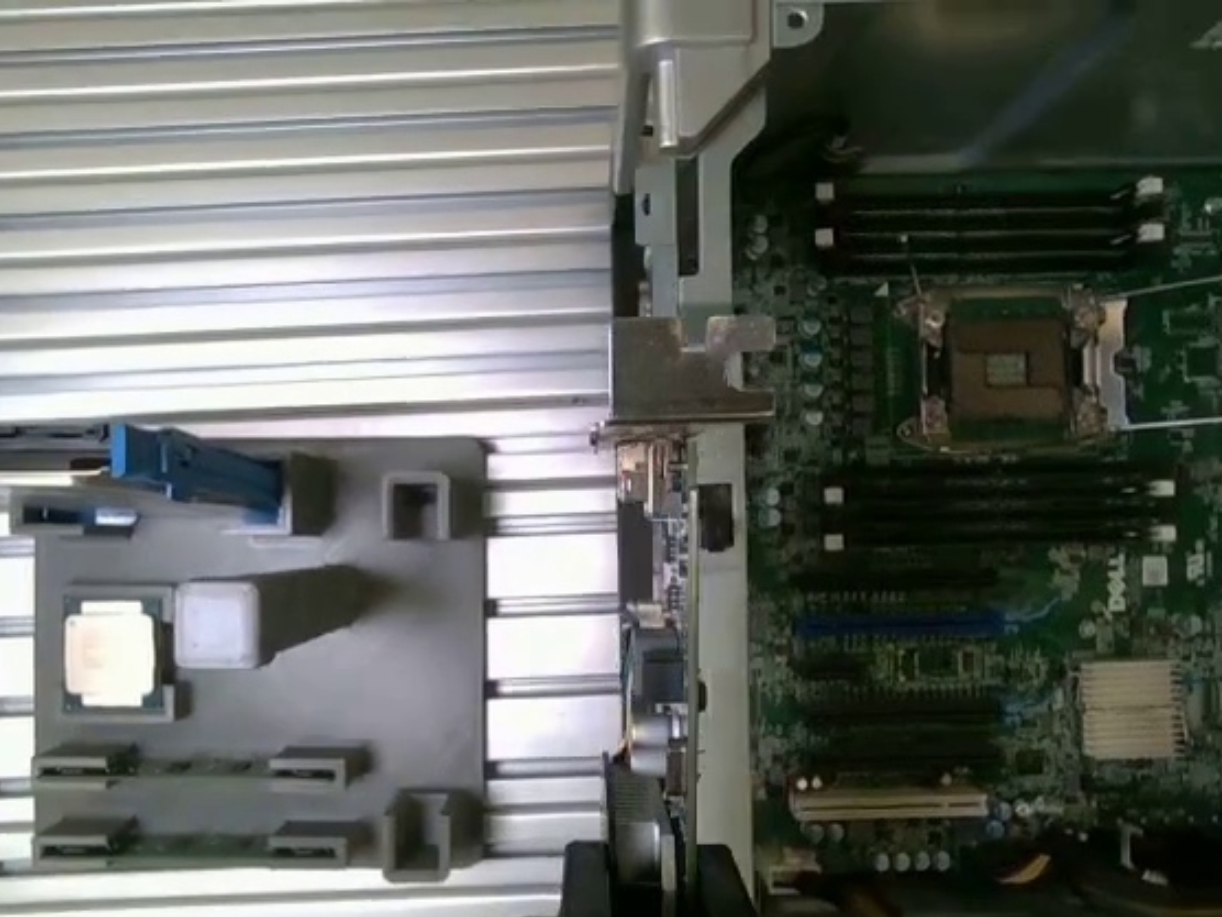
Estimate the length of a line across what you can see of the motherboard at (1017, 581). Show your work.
Real span: about 30.7 cm
Opposite edges: (1008, 175), (1023, 839)
Span in the image = sqrt((1023 - 1008)^2 + (839 - 175)^2) = 664 px
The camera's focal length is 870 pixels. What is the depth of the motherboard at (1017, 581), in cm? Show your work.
Depth = focal length * real span / span in the image = 870 * 30.7 / 664 = 40.2 cm
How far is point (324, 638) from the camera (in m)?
0.419
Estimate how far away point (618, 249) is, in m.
0.404
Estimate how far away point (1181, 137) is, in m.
0.368
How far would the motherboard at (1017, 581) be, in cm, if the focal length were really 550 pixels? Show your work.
Depth = focal length * real span / span in the image = 550 * 30.7 / 664 = 25.4 cm
